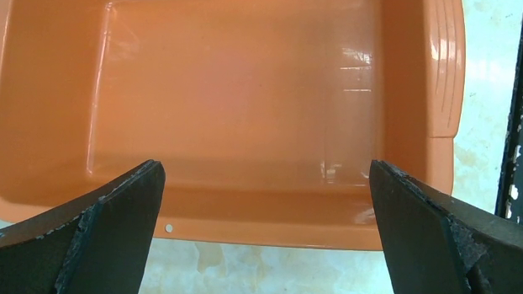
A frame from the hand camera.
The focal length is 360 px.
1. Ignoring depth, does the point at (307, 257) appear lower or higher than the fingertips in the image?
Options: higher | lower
lower
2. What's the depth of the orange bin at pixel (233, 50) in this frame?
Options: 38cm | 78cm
38cm
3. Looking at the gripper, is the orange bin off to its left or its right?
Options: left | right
left
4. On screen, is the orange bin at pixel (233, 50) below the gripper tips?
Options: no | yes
no
